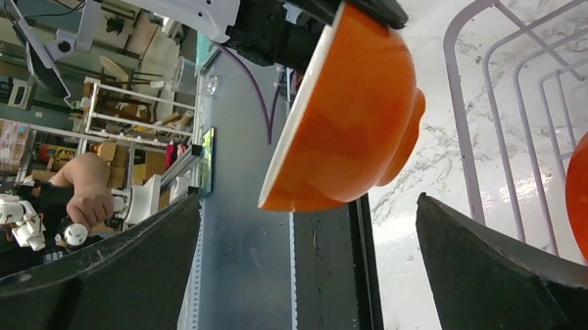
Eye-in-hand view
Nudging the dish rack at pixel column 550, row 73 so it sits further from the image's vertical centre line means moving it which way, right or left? right
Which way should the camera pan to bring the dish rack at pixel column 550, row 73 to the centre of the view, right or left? right
